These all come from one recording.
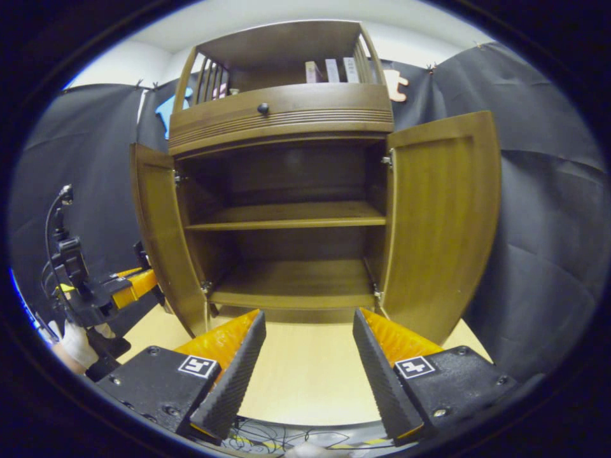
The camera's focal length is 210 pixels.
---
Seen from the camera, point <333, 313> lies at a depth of 64.6 cm.
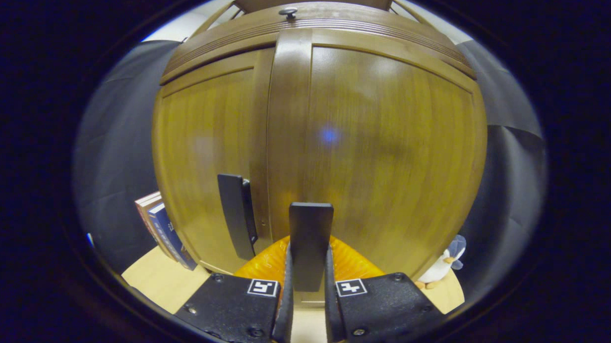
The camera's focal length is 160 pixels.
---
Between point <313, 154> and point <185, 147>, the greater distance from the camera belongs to point <185, 147>.
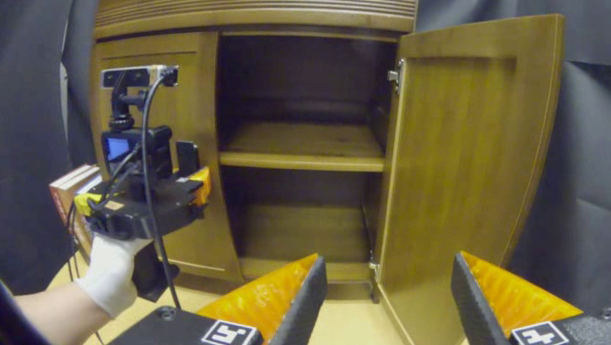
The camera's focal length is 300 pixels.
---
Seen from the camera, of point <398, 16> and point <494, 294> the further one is point <398, 16>.
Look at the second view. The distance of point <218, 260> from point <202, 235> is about 8.9 cm.
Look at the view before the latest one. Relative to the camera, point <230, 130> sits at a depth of 17.1 cm.
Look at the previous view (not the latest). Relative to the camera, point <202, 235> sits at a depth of 24.2 cm.
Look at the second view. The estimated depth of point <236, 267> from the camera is 26.1 cm.
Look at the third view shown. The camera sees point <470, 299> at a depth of 9.9 cm.
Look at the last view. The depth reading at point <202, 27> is 37.4 cm.
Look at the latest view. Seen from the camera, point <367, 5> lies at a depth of 33.5 cm.
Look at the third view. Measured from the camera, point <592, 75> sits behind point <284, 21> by 9.9 cm.
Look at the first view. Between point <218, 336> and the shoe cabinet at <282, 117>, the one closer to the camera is point <218, 336>.
